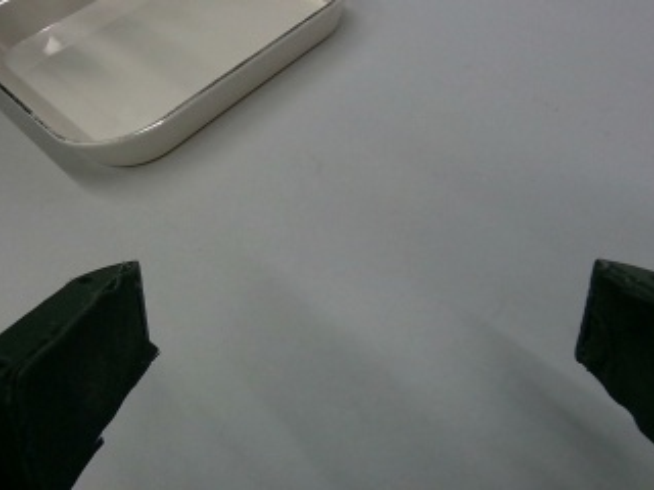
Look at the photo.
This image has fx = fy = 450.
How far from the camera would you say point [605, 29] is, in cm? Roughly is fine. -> 19 cm
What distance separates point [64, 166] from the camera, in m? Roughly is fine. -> 0.17 m
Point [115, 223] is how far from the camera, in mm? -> 155 mm
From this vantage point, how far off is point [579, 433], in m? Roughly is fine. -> 0.10 m
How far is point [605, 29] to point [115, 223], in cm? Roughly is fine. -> 21 cm
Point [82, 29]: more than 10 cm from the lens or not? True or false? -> True
